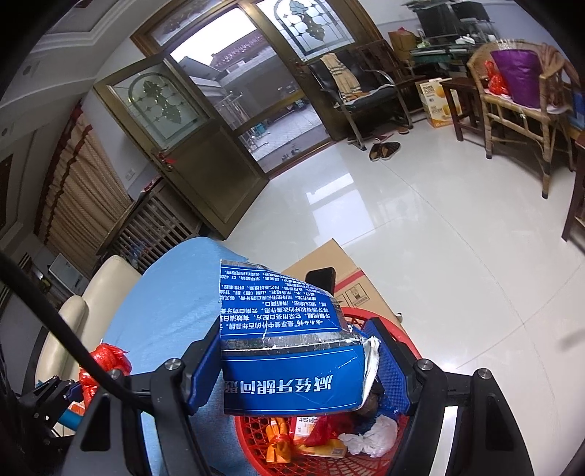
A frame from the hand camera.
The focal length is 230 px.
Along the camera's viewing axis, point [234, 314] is 0.10 m out.
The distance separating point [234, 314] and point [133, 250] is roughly 2.77 m.
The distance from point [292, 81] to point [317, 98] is 0.43 m.
